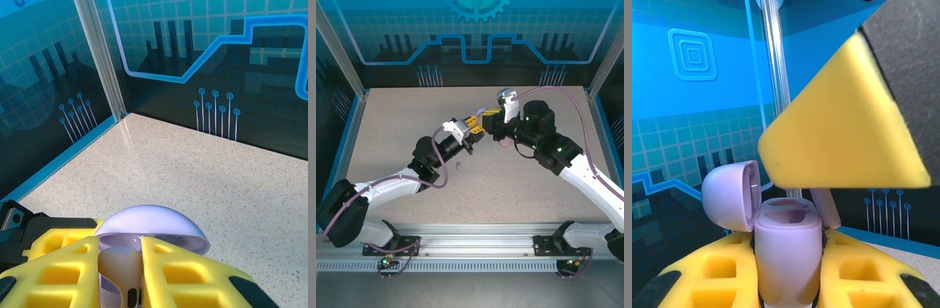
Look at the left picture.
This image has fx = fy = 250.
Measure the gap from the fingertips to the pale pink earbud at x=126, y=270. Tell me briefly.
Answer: That's about 1.0 centimetres.
